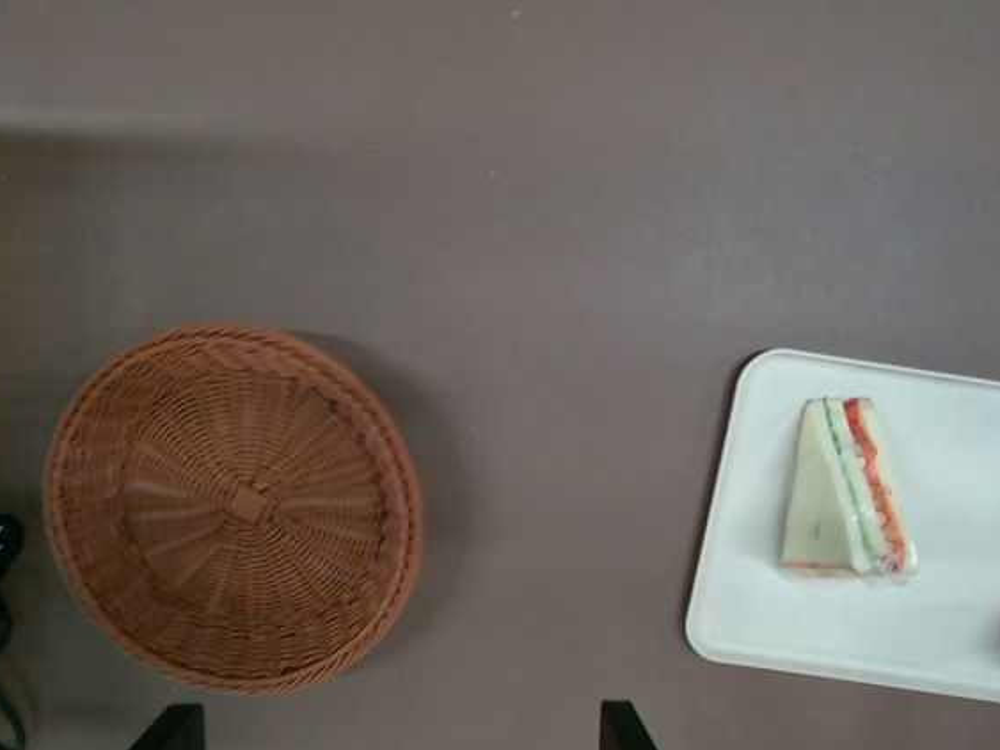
Q1. Which half of the photo could be discarded by mistake without losing the tray located at (974, 443), right or left?
A1. left

Q2. In an unaltered print of this photo, which half, right or left, should you tell a friend to check for the tray located at (974, 443)?
A2. right

